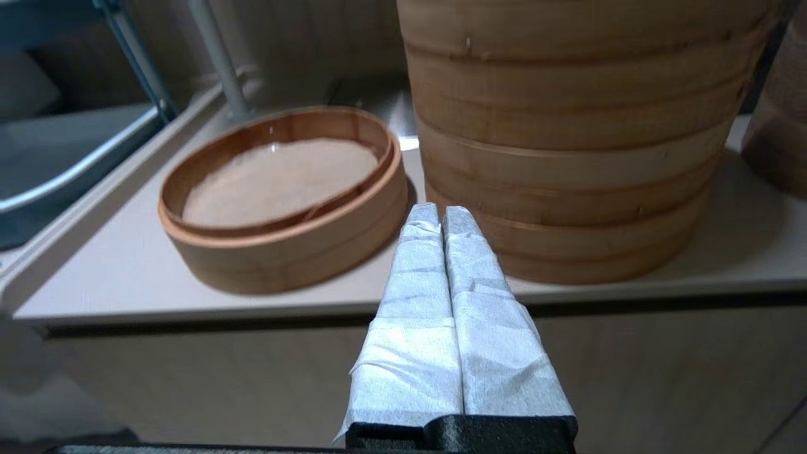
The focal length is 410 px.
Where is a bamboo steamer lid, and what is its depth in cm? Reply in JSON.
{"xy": [273, 256], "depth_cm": 36.4}
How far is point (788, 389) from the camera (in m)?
0.409
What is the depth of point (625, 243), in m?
0.320
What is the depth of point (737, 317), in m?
0.346
